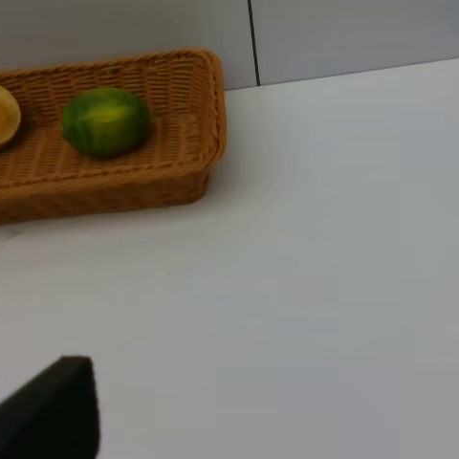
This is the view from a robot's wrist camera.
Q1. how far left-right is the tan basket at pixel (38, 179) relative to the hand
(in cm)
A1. 19.4 cm left, roughly.

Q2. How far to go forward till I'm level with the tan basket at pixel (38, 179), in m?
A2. About 0.381 m, forward only.

